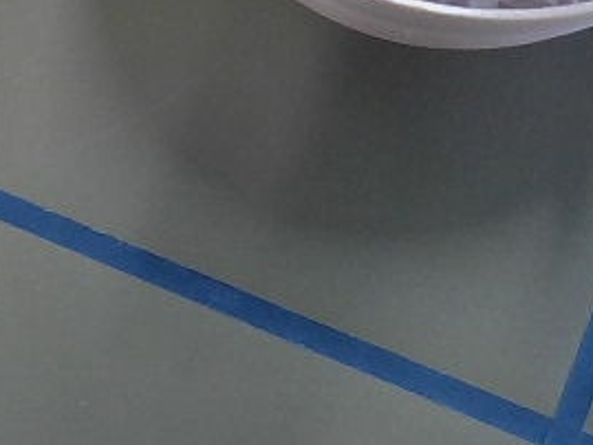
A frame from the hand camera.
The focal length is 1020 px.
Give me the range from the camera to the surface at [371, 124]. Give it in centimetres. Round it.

Approximately 36 centimetres.

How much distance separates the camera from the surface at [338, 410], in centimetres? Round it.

Approximately 34 centimetres.

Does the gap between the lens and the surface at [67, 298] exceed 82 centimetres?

Nope.

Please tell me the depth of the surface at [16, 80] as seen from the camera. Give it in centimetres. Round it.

Approximately 35 centimetres.

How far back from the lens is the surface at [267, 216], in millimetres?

Approximately 349 millimetres.

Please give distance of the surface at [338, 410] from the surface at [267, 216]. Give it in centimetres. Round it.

Approximately 7 centimetres.

